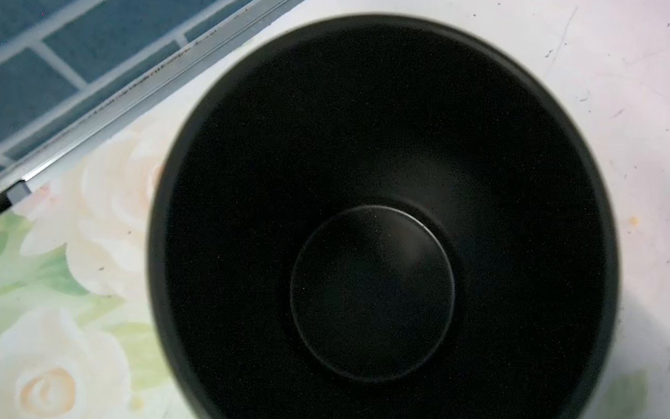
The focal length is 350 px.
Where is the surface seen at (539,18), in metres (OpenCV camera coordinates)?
(0.115, -0.099, 0.194)

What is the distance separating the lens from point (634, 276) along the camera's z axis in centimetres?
15.0

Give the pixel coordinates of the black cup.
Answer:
(373,283)

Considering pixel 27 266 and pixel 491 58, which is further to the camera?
pixel 27 266

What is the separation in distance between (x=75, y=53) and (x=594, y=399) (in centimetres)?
31.7

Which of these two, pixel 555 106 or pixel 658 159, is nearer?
pixel 555 106

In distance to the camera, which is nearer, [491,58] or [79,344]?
[491,58]

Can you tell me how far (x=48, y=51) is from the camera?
22.3cm

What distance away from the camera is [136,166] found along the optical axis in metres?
0.179

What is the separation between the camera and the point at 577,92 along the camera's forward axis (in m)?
0.179

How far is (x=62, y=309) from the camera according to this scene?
160mm

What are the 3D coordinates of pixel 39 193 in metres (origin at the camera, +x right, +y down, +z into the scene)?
(-0.130, -0.006, 0.178)

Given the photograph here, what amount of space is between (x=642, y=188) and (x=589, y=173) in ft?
0.438

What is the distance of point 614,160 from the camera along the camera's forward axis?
0.547ft

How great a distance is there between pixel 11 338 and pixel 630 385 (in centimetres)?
26.3

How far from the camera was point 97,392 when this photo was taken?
0.149 metres

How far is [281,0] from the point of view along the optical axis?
0.689 ft

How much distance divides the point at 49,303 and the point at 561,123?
0.197 meters
